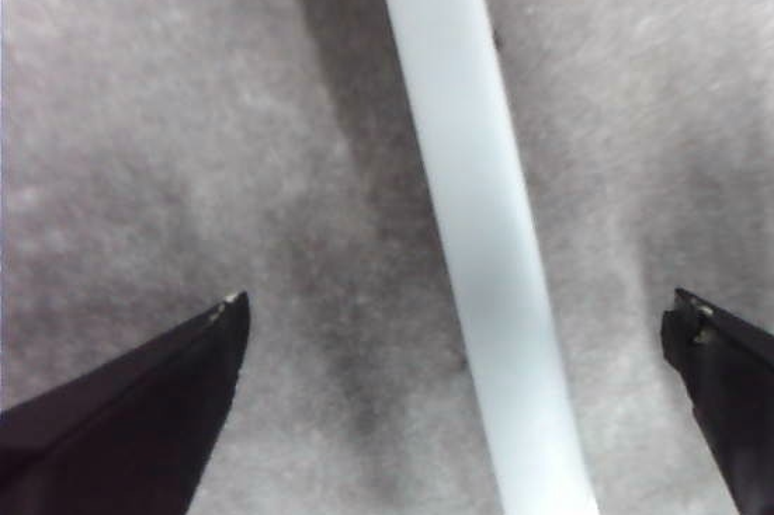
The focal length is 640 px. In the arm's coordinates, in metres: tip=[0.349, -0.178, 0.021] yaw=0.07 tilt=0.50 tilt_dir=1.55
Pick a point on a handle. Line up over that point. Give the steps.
Handle: pixel (471, 212)
Spot straight below the gripper: (459, 313)
Offset right in the picture: about 0.002 m
Offset up in the picture: about 0.020 m
Picture right, in the arm's axes = (cos(yaw), sin(yaw)) = (cos(0.07), sin(0.07)) = (0.998, 0.070)
Picture up, in the arm's axes = (-sin(yaw), cos(yaw)) = (-0.070, 0.998)
Move = offset right * picture right + offset up * picture up = 0.002 * (0.998, 0.070) + 0.020 * (-0.070, 0.998) = (0.001, 0.020) m
New position = tip + move = (0.349, -0.178) + (0.001, 0.020) = (0.350, -0.158) m
Distance to move = sqrt(0.001^2 + 0.020^2) = 0.02002 m
Lined up already (within 0.02 m)? 0.02002 >= 0.02, so no
